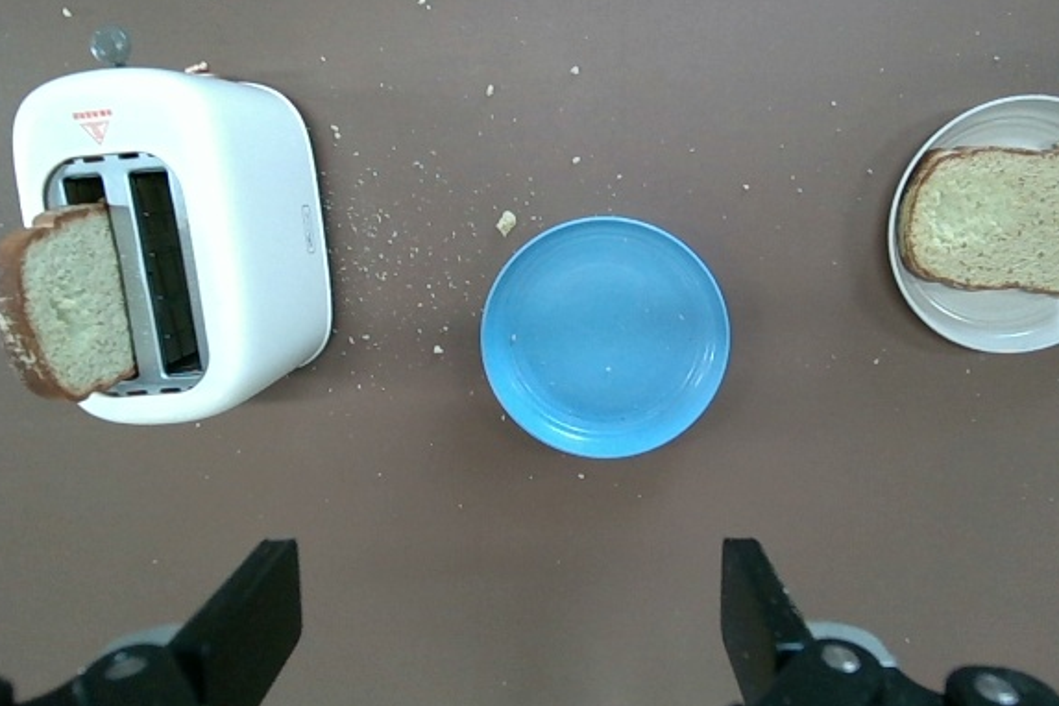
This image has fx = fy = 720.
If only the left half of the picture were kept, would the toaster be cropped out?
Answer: No
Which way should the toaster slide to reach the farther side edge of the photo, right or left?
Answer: Right
